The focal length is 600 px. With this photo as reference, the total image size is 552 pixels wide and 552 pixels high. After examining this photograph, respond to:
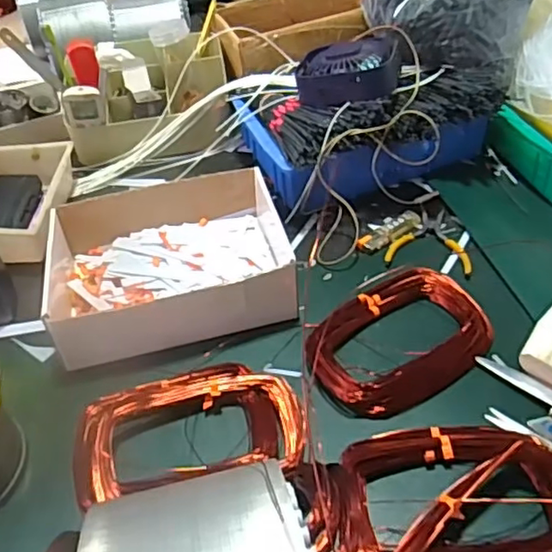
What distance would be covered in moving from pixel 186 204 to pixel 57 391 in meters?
0.251

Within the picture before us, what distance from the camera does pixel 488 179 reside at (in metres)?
0.776

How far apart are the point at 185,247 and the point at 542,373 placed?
1.256 feet

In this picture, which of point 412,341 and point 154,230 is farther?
point 154,230

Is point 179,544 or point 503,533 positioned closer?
point 179,544

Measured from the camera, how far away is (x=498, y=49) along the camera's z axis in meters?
0.729

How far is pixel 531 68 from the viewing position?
0.722 metres

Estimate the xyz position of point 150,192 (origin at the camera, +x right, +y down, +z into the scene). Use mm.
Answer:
(-147, -100, 689)

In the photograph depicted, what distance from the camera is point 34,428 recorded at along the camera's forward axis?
554 millimetres

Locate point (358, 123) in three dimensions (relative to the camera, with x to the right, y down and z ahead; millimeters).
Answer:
(94, -176, 665)

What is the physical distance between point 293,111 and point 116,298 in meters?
0.308

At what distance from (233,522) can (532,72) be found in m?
0.652

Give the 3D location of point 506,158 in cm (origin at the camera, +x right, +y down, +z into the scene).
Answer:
(31.0, -16.1, 79.4)

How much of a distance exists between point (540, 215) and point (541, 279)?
0.116 meters

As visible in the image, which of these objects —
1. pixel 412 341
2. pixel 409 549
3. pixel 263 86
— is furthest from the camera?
pixel 263 86

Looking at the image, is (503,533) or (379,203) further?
(379,203)

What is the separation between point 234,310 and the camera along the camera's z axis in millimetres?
595

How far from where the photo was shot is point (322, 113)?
2.283 feet

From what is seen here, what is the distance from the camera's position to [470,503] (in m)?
0.508

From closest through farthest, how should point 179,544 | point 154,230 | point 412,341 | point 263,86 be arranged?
point 179,544 → point 412,341 → point 154,230 → point 263,86

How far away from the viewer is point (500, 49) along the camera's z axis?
73.0 cm

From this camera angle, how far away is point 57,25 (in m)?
0.881

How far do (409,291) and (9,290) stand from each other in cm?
43.4
